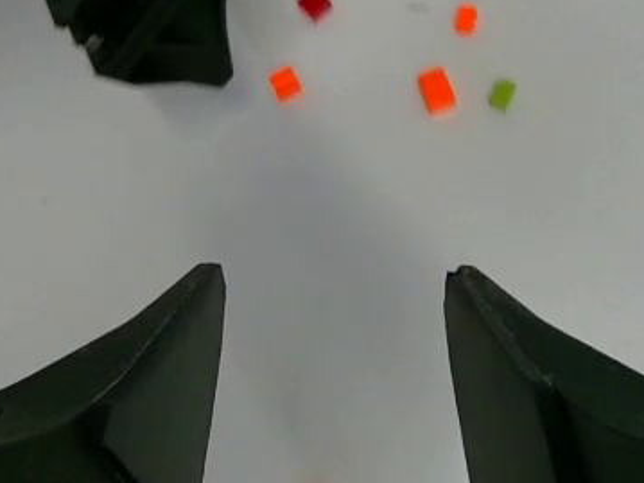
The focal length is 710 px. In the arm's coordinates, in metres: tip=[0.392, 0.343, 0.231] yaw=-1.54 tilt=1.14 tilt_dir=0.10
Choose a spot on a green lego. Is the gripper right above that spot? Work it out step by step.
Green lego: pixel (503, 90)
Spot straight below the gripper: (409, 340)
Gap right in the image ≈ 0.059 m
Gap up in the image ≈ 0.140 m
Image right, in the arm's axes = (cos(yaw), sin(yaw)) = (cos(-1.54), sin(-1.54)) = (0.031, -1.000)
Image up, in the arm's axes = (-sin(yaw), cos(yaw)) = (1.000, 0.031)
Move = gap right * image right + gap up * image up = 0.059 * (0.031, -1.000) + 0.140 * (1.000, 0.031) = (0.142, -0.055) m
New position = tip + move = (0.392, 0.343) + (0.142, -0.055) = (0.534, 0.288) m
Length of the move = sqrt(0.142^2 + (-0.055)^2) = 0.152 m
Lined up (within 0.02 m)? 0.152 >= 0.02, so no
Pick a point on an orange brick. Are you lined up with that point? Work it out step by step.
Orange brick: pixel (435, 85)
Spot straight below the gripper: (409, 340)
Gap right in the image ≈ 0.020 m
Gap up in the image ≈ 0.143 m
Image right, in the arm's axes = (cos(yaw), sin(yaw)) = (cos(-1.54), sin(-1.54)) = (0.031, -1.000)
Image up, in the arm's axes = (-sin(yaw), cos(yaw)) = (1.000, 0.031)
Move = gap right * image right + gap up * image up = 0.020 * (0.031, -1.000) + 0.143 * (1.000, 0.031) = (0.144, -0.016) m
New position = tip + move = (0.392, 0.343) + (0.144, -0.016) = (0.536, 0.327) m
Length of the move = sqrt(0.144^2 + (-0.016)^2) = 0.145 m
Lined up (within 0.02 m)? 0.145 >= 0.02, so no
